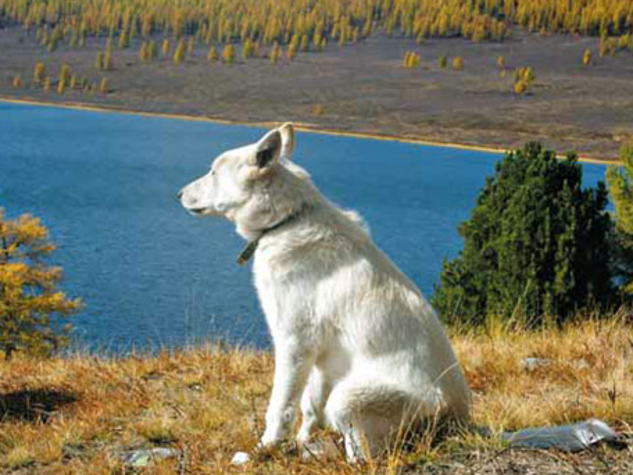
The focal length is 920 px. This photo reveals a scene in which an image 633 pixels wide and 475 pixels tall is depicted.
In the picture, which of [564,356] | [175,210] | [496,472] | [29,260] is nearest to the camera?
[496,472]

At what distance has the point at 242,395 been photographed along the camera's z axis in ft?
23.4

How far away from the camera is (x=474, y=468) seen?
4.48 m

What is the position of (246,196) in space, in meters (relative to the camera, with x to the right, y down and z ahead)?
(-0.38, -0.22, 5.04)

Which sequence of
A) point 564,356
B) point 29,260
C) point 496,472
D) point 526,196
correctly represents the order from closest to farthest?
point 496,472 < point 564,356 < point 526,196 < point 29,260

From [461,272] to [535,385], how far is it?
1588 cm

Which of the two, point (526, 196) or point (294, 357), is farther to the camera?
point (526, 196)

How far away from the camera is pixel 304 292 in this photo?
4883 millimetres

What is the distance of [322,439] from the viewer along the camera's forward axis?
4.94 metres

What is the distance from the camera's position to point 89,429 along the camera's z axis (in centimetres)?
643

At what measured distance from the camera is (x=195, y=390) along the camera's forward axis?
7856 mm

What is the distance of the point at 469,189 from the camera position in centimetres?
7676

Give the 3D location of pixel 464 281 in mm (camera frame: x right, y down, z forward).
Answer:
(3538, 1048, 22156)

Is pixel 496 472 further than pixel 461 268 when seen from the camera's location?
No

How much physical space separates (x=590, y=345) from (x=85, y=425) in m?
4.50

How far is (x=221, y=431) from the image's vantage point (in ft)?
19.7

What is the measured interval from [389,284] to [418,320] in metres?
0.24

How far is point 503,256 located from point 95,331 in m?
21.2

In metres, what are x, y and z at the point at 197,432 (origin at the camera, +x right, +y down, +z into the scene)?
(-0.78, 1.29, 6.06)

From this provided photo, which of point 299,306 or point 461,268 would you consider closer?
point 299,306

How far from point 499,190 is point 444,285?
8.52 feet

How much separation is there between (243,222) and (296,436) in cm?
123

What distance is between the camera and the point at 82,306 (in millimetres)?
35455
